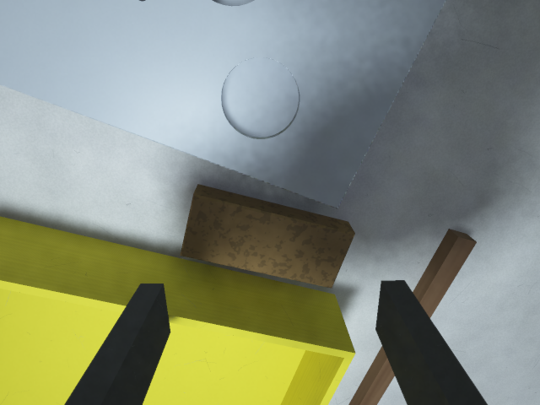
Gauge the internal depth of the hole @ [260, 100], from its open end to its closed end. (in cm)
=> 0.4
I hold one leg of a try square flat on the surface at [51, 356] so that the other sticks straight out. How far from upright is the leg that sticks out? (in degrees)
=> 0
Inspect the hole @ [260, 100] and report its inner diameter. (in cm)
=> 2.9
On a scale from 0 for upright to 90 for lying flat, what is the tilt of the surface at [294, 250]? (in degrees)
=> 90
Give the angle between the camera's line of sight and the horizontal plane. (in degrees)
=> 67
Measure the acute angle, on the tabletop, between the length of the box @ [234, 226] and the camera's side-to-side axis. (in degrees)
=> 16
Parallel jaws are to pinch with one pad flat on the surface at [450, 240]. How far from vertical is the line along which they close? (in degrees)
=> 89
